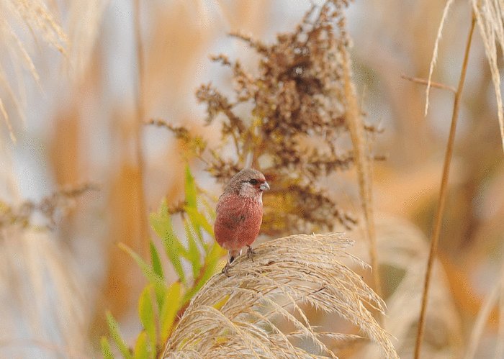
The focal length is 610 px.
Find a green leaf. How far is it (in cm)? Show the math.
Location: (169, 239)
Edge pixels: (161, 203), (185, 283)
Size in pixels = √((185 - 161)² + (283 - 203)²) = 84 px
Actual size ≈ 5.9 cm
Depth = focal length × actual size / size in pixels = 610 × 5.9 / 84 = 42.8 cm
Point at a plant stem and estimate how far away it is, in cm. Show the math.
Location: (361, 166)
Edge pixels: (343, 47), (380, 319)
Size in pixels = √((380 - 343)² + (319 - 47)²) = 275 px
Actual size ≈ 20.6 cm
Depth = focal length × actual size / size in pixels = 610 × 20.6 / 275 = 45.7 cm
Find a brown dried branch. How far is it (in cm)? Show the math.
Location: (427, 83)
Edge pixels: (401, 75), (456, 90)
Size in pixels = √((456 - 401)² + (90 - 75)²) = 57 px
Actual size ≈ 4.1 cm
Depth = focal length × actual size / size in pixels = 610 × 4.1 / 57 = 43.9 cm
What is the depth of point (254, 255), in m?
0.397
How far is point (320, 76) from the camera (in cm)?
45.8
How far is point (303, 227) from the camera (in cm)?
49.7
